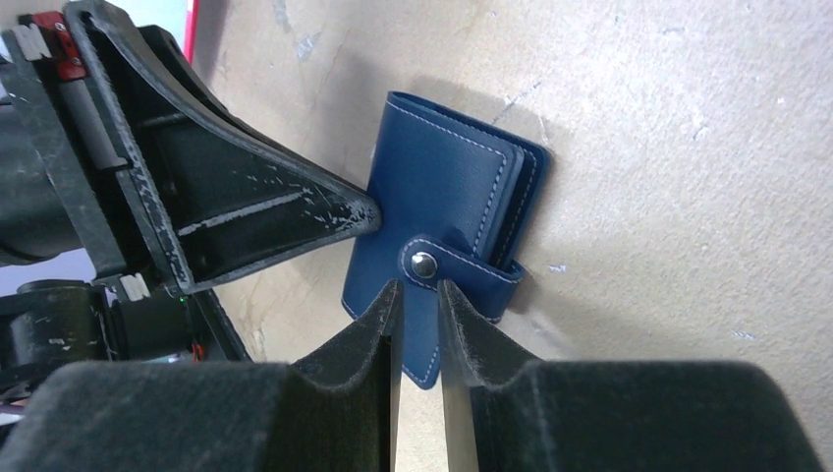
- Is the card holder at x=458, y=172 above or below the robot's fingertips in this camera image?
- Above.
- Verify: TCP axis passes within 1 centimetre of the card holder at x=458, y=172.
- No.
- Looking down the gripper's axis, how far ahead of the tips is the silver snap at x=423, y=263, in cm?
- ~1.4 centimetres.
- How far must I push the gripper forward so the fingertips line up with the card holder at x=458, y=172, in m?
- ~0.034 metres.
